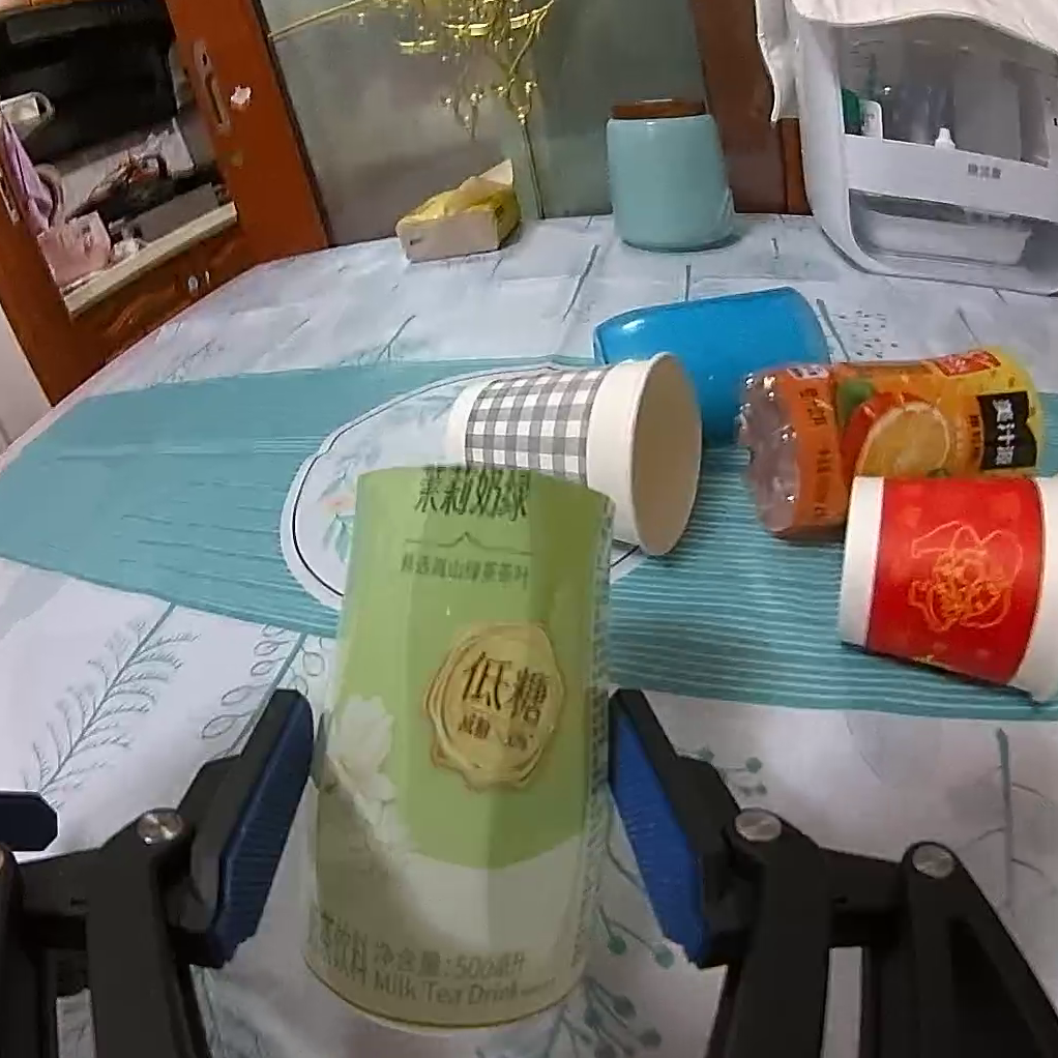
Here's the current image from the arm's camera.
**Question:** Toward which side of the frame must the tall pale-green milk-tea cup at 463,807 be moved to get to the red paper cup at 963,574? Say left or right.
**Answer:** right

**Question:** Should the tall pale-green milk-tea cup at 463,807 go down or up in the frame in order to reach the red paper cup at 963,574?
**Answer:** up

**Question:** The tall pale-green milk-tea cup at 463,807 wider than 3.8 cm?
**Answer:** yes

